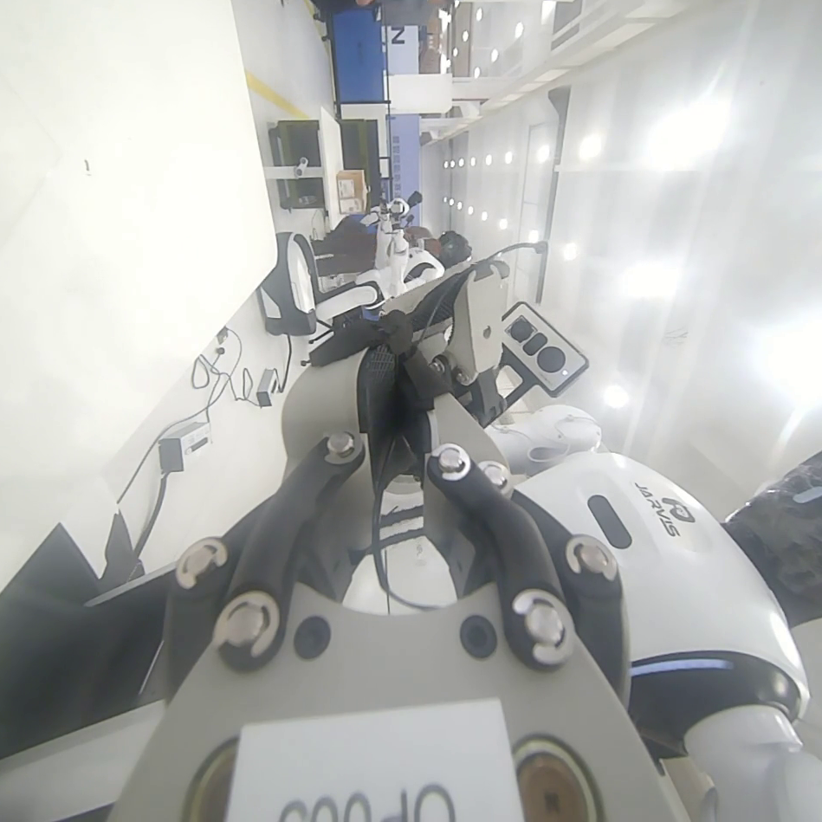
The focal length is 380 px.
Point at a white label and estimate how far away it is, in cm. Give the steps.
Pixel: (436, 763)
Opposite edges: (237, 760), (512, 760)
Size in pixels = 512 - 237 = 275 px
Real size ~ 3.5 cm
Distance = focal length * real size / size in pixels = 380 * 3.5 / 275 = 4.8 cm
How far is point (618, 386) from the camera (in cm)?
447.7
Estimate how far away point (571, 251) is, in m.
5.285
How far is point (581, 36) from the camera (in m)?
4.714
